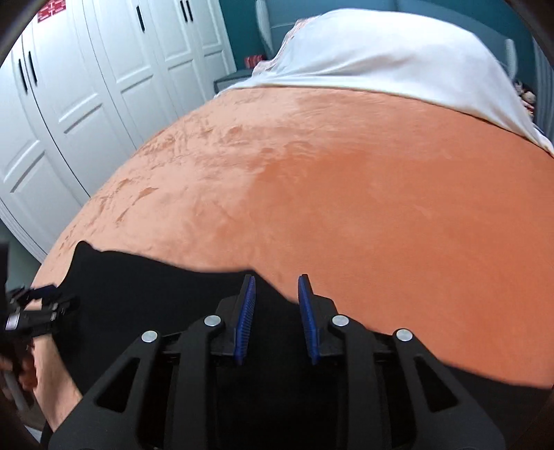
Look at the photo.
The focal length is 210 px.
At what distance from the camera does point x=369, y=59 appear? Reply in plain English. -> Close to 54.0 centimetres.
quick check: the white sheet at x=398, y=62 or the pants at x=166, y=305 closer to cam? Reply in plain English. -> Should be the pants.
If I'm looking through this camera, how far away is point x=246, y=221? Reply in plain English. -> Its depth is about 25.8 centimetres.
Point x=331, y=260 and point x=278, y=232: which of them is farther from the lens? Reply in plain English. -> Point x=278, y=232 is deeper.
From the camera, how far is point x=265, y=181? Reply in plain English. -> Estimated at 30.6 centimetres.
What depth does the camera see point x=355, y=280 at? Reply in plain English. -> I'd estimate 18.3 centimetres.
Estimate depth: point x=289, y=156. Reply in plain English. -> Point x=289, y=156 sits about 34.4 centimetres away.
